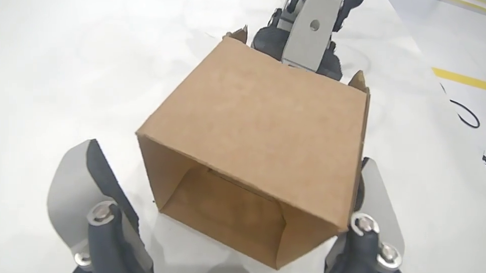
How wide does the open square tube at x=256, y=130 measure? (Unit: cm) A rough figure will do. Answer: 8cm
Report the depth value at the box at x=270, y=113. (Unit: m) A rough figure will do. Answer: 0.10m
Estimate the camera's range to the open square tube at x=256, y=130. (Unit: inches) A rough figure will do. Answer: 4in
